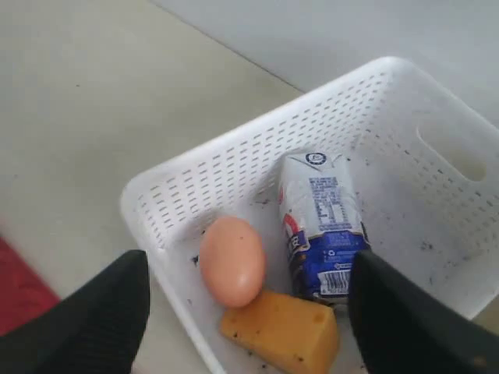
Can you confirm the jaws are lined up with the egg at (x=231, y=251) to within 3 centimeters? no
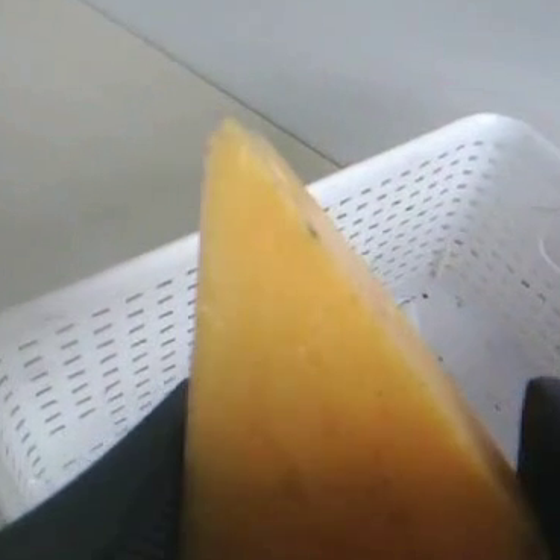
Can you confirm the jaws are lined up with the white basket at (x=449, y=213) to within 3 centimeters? no
